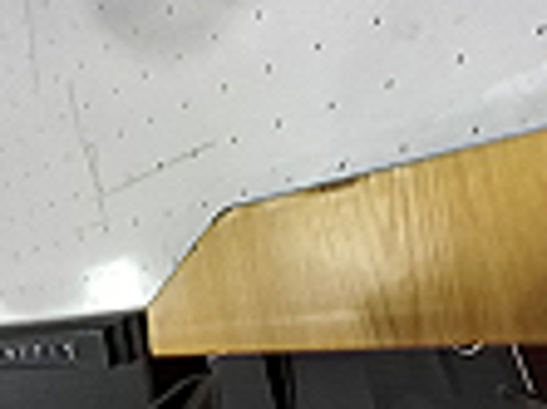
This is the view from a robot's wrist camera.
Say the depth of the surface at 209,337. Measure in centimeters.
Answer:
21.6 cm
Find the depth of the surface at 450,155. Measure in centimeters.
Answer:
14.9 cm
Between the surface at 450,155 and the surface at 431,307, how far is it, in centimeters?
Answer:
5.3 cm
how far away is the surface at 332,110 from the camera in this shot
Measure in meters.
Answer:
0.171 m
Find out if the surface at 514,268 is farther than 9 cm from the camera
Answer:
yes
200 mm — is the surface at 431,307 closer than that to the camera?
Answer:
yes
